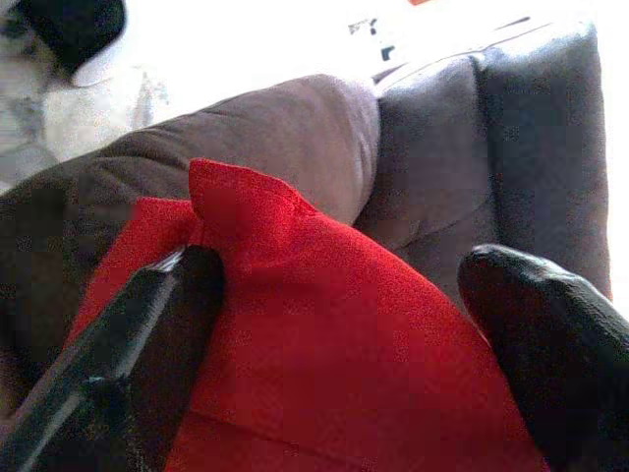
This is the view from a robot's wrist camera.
Depth reading at pixel <603, 257>? Answer in centimetres. Just the number. 73.8
Estimate the distance between the camera and pixel <307, 85>. Answer in centimetres. Just the number. 48.9
What's the distance to pixel <189, 366> from the camera position? Answer in centimetres. Just the number. 7.8
How far is pixel <307, 85> from pixel <603, 257>? Answer in centimetres. Just the number. 64.2
